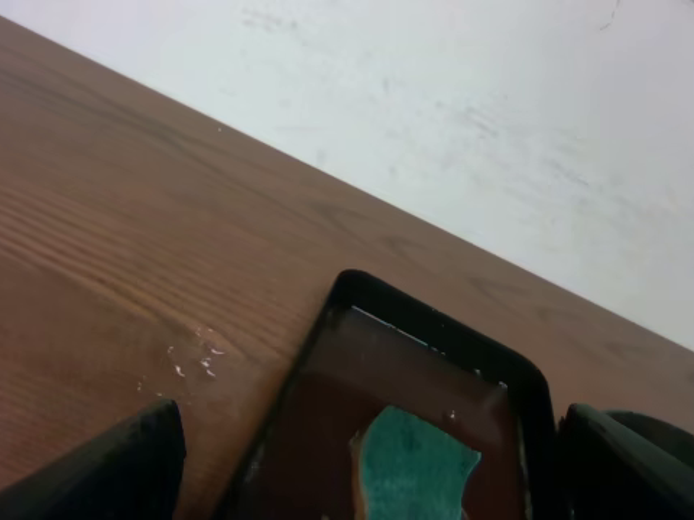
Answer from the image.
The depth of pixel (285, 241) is 43.5 cm.
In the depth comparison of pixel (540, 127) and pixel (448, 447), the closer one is pixel (448, 447).
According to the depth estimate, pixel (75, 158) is 40.0 cm from the camera.
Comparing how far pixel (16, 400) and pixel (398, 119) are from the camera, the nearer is pixel (16, 400).
